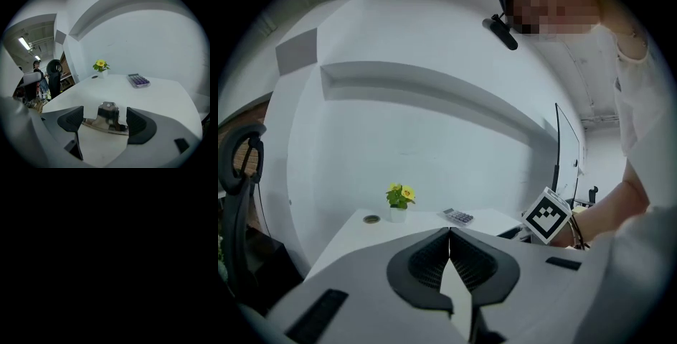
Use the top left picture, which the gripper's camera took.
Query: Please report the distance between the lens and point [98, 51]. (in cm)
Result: 57.0 cm
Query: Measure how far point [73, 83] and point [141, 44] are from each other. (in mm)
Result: 2580 mm
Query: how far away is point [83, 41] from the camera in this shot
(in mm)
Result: 608 mm
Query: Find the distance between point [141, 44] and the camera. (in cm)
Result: 28.3 cm
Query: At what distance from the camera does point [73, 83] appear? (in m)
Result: 2.123 m
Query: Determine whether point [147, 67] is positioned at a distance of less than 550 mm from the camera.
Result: yes
